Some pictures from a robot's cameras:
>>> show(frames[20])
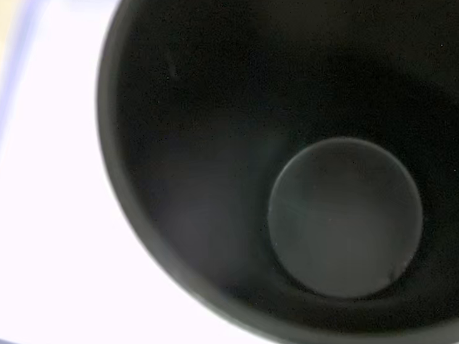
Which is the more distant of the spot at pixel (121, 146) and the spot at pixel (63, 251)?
The spot at pixel (63, 251).
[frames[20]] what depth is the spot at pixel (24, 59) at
29.7 centimetres.
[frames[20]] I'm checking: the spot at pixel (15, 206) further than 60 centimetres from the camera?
No.
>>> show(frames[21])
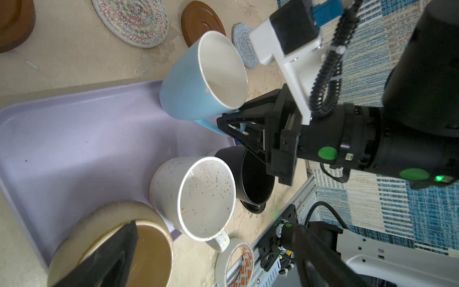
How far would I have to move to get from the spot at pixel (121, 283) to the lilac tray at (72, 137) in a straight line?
17.9 centimetres.
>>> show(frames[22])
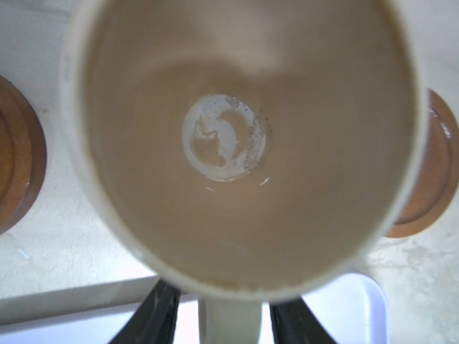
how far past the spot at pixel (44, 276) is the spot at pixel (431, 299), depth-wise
4.8 centimetres.
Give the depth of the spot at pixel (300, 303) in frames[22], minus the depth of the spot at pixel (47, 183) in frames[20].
-21.7 centimetres.
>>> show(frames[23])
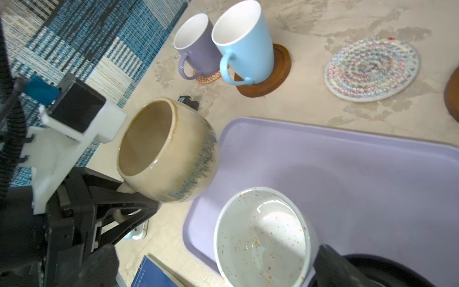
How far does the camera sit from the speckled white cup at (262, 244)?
26.4 centimetres.
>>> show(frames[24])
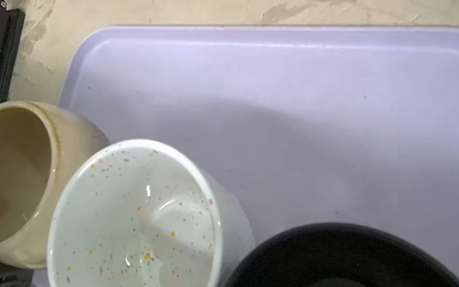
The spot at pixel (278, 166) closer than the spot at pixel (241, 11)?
Yes.
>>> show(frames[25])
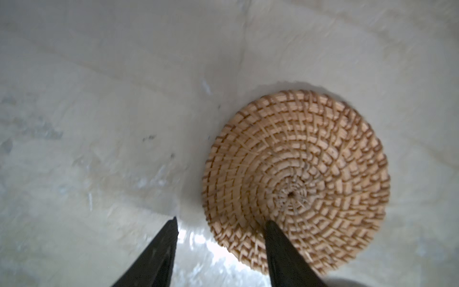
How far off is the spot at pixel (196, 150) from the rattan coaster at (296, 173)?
6.0 centimetres.
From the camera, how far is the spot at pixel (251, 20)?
8.9 centimetres.
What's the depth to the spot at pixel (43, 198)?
10.8 centimetres.
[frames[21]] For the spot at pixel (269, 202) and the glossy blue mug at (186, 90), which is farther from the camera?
The spot at pixel (269, 202).
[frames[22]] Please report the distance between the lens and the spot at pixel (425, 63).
15.7 centimetres.
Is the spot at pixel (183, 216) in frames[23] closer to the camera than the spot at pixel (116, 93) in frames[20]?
No.
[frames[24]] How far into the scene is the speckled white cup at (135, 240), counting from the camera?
24.0 centimetres.
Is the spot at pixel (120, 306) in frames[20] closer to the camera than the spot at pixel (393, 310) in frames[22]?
No.
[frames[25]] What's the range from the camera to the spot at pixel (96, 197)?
10.6 centimetres.
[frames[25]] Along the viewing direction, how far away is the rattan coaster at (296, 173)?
9.2 centimetres.
